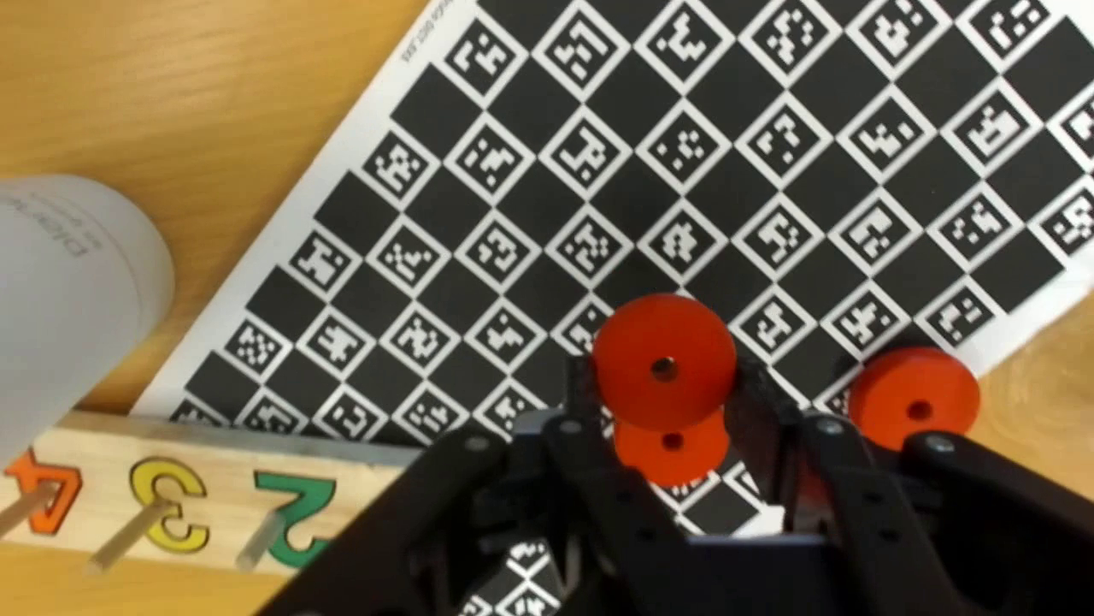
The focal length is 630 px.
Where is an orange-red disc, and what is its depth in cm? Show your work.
Position in the image: (659, 337)
Edge pixels: (648, 295), (682, 429)
Span in the image = √((682 − 648)² + (429 − 295)²) = 138 px
Real span ≈ 3.6 cm
Distance from the camera = focal length × real span ÷ span in the image = 630 × 3.6 ÷ 138 = 16.4 cm
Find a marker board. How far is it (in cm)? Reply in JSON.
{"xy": [633, 200], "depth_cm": 18.7}
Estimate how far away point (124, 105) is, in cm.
18.8
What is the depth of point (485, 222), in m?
0.192
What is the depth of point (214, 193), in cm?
19.8
